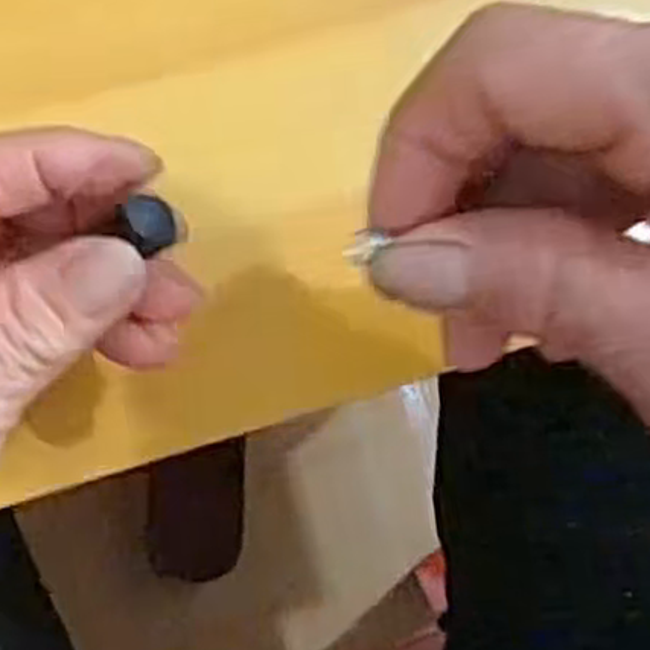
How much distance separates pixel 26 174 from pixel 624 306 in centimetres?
11.6

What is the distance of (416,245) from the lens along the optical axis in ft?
0.675

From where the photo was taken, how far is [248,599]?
75.4 cm

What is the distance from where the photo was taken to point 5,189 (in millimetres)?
215

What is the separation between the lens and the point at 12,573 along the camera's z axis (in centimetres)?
40.4

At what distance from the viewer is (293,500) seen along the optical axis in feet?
2.492

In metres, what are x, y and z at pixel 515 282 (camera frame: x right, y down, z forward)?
(0.033, -0.008, 0.199)

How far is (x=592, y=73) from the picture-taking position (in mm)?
178

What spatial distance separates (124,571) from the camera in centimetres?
72.4

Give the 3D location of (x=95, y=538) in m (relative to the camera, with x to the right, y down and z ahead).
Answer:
(-0.150, 0.138, 0.716)

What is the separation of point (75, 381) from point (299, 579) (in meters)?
0.515

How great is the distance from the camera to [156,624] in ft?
2.398

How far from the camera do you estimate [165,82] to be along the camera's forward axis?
0.305 metres

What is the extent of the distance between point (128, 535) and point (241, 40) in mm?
484

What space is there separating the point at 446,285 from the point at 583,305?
24mm

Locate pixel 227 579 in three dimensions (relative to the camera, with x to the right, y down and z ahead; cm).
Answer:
(-6.7, 16.8, 75.0)
